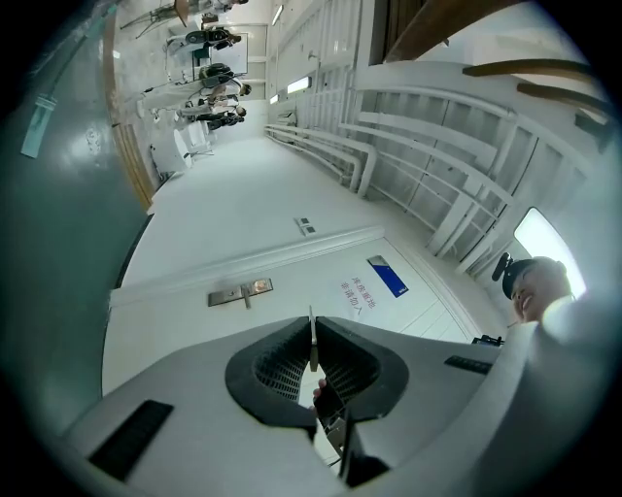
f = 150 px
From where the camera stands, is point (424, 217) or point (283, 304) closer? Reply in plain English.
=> Should be point (283, 304).
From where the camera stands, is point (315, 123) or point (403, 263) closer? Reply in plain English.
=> Should be point (403, 263).
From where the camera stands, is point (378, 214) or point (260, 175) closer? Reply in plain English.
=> Should be point (378, 214).
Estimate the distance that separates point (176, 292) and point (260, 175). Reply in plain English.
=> Estimated: 165.1 centimeters.
